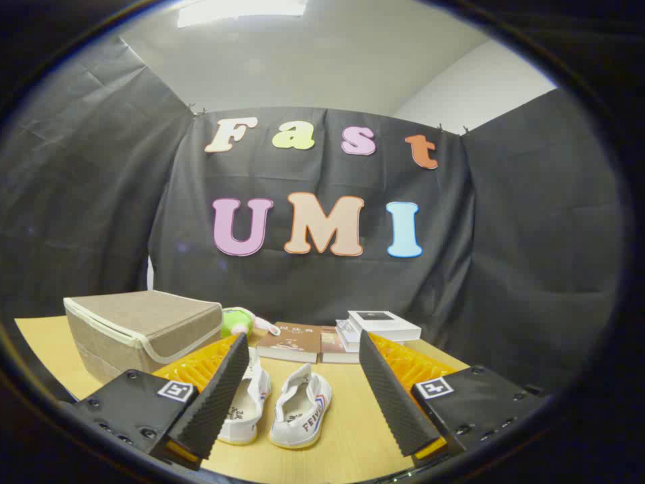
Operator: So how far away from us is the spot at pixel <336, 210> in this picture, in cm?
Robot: About 105.8 centimeters.
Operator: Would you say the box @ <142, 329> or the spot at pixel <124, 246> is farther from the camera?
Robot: The spot at pixel <124, 246>.
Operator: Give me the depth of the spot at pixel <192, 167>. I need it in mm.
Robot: About 1028 millimeters.
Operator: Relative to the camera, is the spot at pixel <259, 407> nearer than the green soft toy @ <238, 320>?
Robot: Yep.
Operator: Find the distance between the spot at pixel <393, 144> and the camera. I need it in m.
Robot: About 1.164 meters.
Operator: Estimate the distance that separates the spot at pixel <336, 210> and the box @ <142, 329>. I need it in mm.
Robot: About 974 millimeters.
